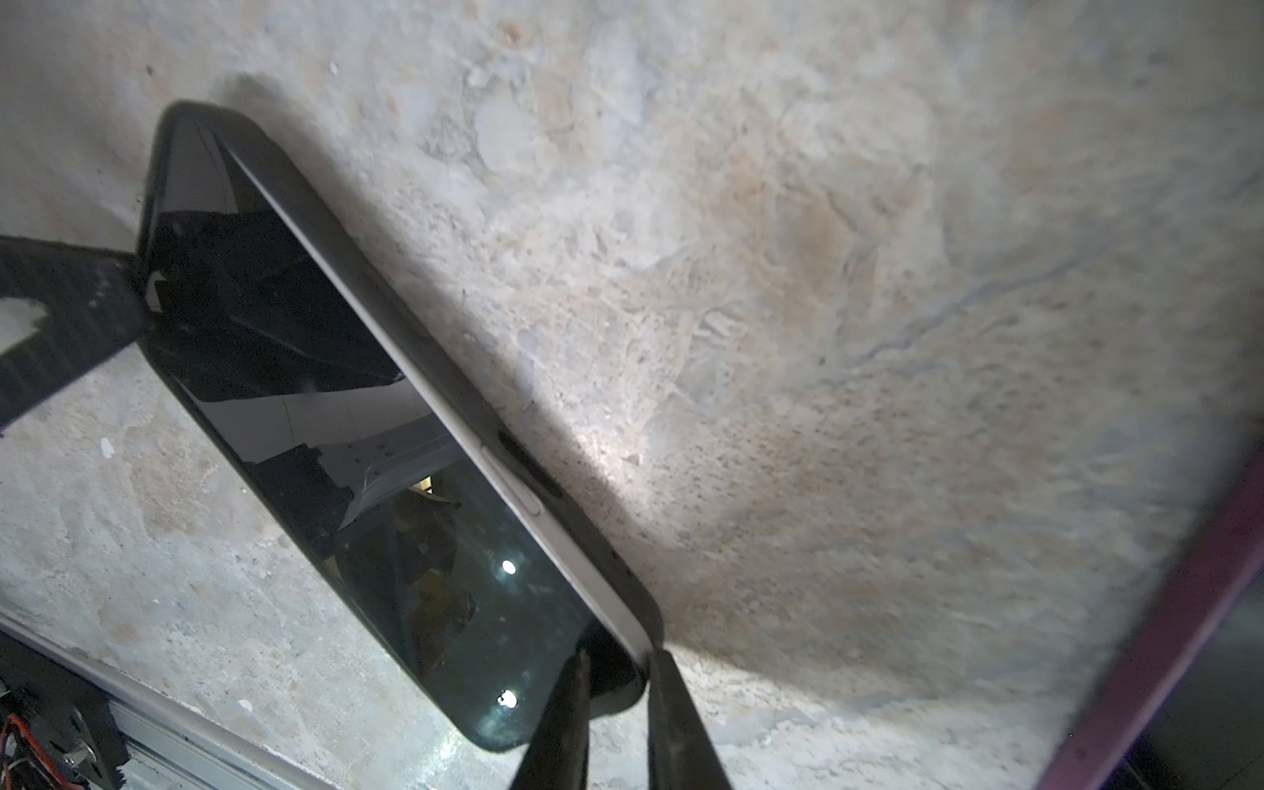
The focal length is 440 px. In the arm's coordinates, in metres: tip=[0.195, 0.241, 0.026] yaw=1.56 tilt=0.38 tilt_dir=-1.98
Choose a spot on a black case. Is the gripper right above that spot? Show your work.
Black case: at (590, 548)
Spot straight below the gripper: (607, 672)
Gap right in the picture ≈ -0.006 m
Gap up in the picture ≈ 0.025 m
Picture right, in the arm's axes = (cos(yaw), sin(yaw)) = (cos(1.56), sin(1.56)) = (0.011, 1.000)
Picture up, in the arm's axes = (-sin(yaw), cos(yaw)) = (-1.000, 0.011)
Move = gap right * picture right + gap up * picture up = -0.006 * (0.011, 1.000) + 0.025 * (-1.000, 0.011) = (-0.025, -0.006) m
New position = tip + move = (0.195, 0.241) + (-0.025, -0.006) = (0.170, 0.235) m
Length of the move = sqrt((-0.025)^2 + (-0.006)^2) = 0.026 m
Lined up (within 0.02 m)? 0.026 >= 0.02, so no
